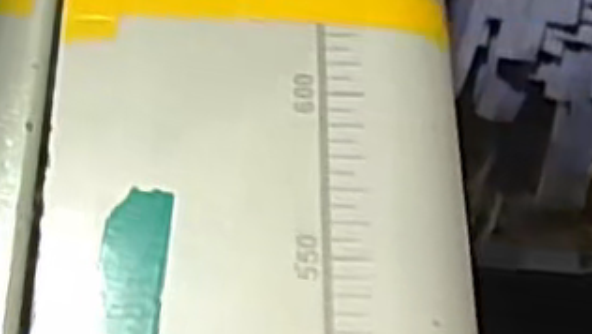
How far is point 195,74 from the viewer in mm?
319

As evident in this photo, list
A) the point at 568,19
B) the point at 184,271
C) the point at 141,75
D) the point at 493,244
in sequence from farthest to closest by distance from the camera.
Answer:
1. the point at 493,244
2. the point at 568,19
3. the point at 141,75
4. the point at 184,271

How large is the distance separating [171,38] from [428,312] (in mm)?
106

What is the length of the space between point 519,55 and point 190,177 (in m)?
0.462

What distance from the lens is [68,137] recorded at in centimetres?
30.5

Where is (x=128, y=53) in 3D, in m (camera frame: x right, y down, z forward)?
(-0.048, -0.032, 0.320)

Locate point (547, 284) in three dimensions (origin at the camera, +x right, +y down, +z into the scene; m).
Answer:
(0.109, 0.051, 0.515)

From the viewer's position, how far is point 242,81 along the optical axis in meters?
0.319

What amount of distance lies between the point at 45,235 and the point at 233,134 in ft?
0.189

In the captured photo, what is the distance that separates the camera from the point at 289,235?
295 mm

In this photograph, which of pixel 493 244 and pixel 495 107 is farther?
pixel 493 244

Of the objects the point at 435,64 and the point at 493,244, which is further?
the point at 493,244

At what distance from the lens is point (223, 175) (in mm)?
303

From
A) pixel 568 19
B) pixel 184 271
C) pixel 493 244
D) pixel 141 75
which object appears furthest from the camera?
pixel 493 244

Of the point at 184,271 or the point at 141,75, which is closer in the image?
the point at 184,271

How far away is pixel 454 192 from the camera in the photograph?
0.312 meters

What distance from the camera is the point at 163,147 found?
306mm

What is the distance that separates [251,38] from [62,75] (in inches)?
2.17

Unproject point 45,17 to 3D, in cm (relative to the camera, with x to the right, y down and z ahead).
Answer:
(-7.2, -4.3, 32.0)

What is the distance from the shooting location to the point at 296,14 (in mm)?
330

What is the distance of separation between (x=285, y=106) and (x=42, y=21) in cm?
7.4

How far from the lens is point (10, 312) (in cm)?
28.2
